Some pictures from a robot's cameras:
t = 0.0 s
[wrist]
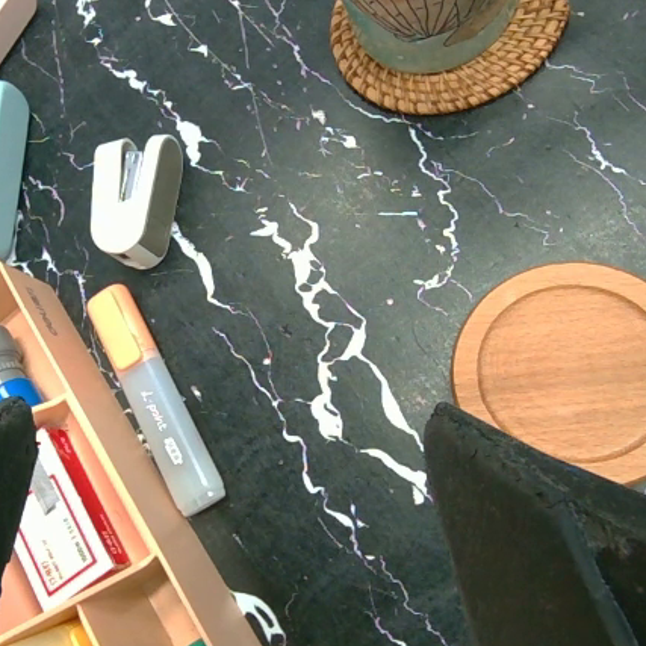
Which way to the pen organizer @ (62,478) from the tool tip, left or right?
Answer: left
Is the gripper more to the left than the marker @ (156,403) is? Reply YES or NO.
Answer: NO
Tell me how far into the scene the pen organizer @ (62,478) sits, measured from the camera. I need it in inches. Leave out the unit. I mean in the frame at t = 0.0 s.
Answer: 10.9
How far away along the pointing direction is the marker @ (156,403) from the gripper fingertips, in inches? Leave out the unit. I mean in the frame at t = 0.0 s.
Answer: 3.4
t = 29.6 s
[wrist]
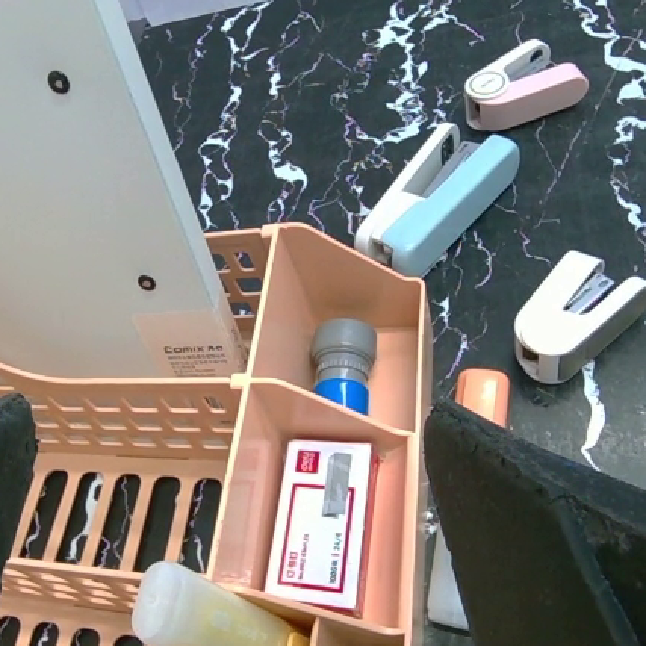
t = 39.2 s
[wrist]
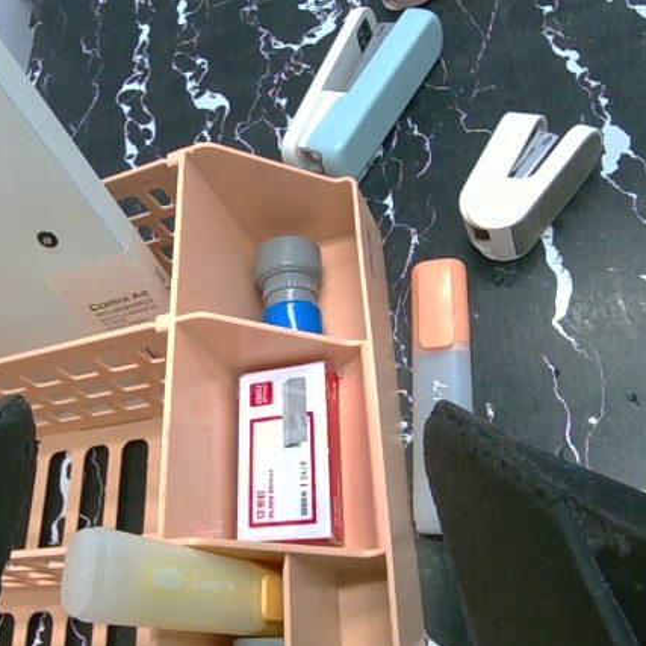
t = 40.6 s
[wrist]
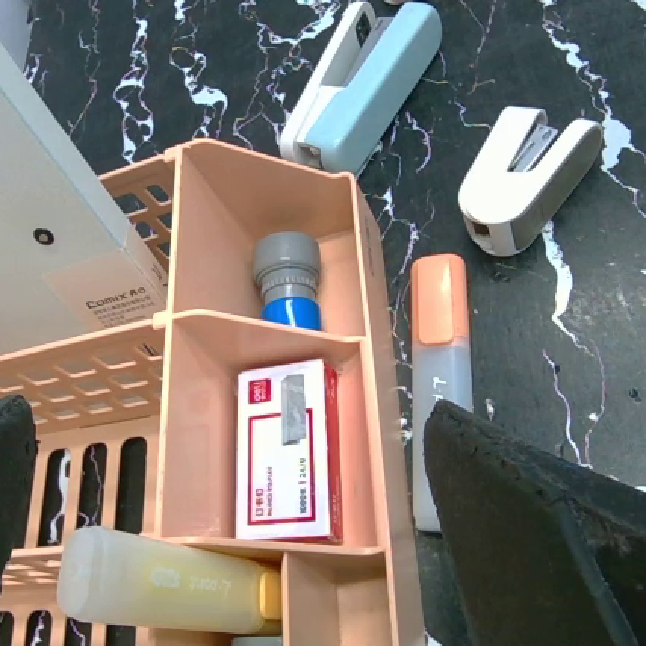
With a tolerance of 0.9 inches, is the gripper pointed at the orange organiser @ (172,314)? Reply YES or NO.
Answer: NO
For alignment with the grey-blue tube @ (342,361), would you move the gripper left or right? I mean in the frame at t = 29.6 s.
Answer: right
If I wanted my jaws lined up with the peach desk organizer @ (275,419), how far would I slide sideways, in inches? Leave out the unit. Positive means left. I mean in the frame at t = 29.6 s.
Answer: -0.7
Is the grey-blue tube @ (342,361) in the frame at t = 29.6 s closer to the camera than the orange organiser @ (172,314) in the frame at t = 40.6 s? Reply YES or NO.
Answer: NO
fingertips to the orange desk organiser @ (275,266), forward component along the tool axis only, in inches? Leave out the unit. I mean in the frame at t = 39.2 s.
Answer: 5.3
